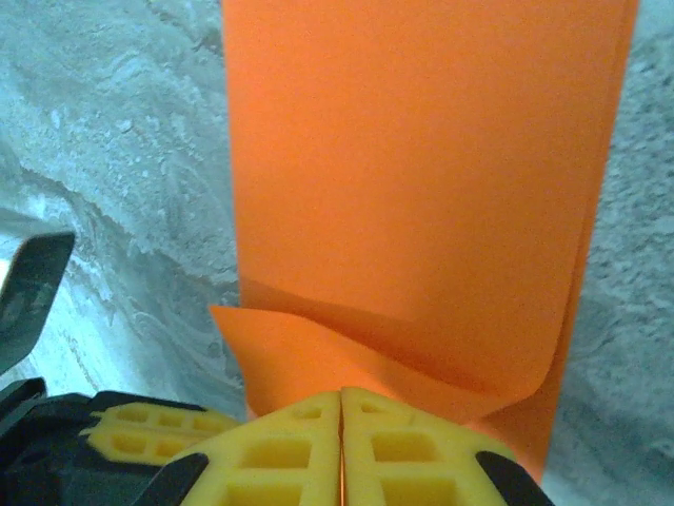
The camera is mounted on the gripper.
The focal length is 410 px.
Operator: What's the z-distance of the spot at pixel (447, 34) from the camera, in centimeters? No need to be exact. Answer in JSON.
Robot: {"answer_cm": 8}
Operator: Does the spot at pixel (218, 101) or the paper at pixel (422, 169) sit farther from the camera? Answer in JSON.
Robot: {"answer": "spot at pixel (218, 101)"}
Operator: Which has the larger depth value, the spot at pixel (329, 451) or the spot at pixel (389, 209)? Answer in JSON.
Robot: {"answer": "spot at pixel (389, 209)"}
